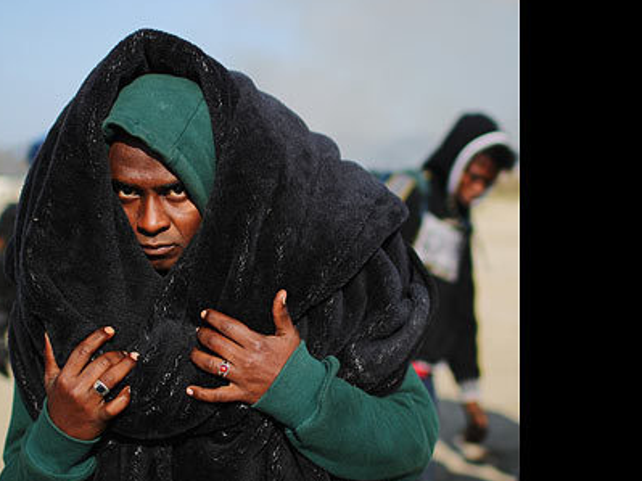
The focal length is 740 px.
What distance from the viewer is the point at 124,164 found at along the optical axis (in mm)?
1265

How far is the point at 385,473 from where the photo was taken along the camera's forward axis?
1375mm

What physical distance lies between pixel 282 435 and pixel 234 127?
21.9 inches

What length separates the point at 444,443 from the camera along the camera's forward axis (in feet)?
19.8

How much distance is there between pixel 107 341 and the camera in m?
1.25

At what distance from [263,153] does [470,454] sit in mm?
4983

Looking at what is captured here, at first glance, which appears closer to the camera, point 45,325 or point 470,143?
point 45,325

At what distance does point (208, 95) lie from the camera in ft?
4.20

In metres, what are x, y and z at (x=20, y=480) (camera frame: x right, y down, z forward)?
(-0.55, 0.44, 1.30)

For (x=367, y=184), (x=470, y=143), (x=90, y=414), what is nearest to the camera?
(x=90, y=414)

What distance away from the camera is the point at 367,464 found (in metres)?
1.34

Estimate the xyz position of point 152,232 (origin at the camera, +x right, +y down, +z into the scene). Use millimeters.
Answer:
(-297, -14, 1285)

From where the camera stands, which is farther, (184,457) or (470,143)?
(470,143)

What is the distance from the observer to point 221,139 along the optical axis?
127 centimetres

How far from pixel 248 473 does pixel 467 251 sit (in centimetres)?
363

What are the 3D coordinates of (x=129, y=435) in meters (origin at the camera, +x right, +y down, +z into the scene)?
(-0.33, 0.34, 1.26)

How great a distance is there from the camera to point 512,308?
38.4ft

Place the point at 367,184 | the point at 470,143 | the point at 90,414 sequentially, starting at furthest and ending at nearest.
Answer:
the point at 470,143
the point at 367,184
the point at 90,414

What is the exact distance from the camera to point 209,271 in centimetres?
125

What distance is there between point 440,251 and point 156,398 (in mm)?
3509

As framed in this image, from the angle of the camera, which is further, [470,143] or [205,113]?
[470,143]

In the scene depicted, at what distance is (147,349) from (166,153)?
338 millimetres

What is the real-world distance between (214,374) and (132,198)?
35cm
